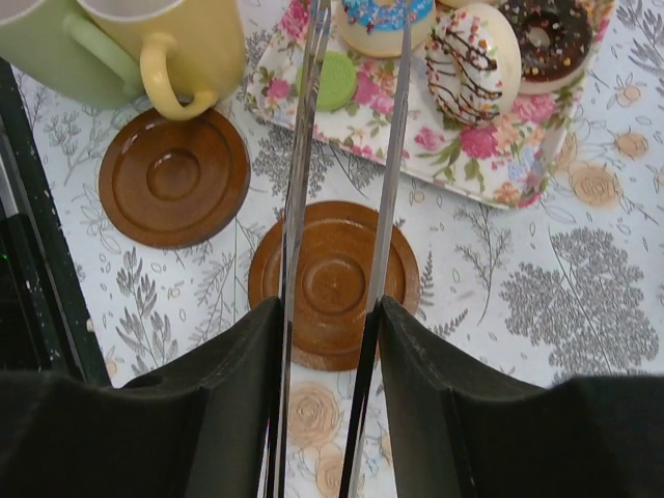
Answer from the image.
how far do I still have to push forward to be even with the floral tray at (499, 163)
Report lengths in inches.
Still 5.6 in.
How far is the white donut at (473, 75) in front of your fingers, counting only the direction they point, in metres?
0.141 m or so.
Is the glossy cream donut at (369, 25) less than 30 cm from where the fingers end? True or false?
True.
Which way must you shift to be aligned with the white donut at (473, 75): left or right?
Right, judging by the image.
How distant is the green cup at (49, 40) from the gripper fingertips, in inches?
Something like 9.0 in.
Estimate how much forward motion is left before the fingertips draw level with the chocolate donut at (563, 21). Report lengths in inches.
7.9 in.
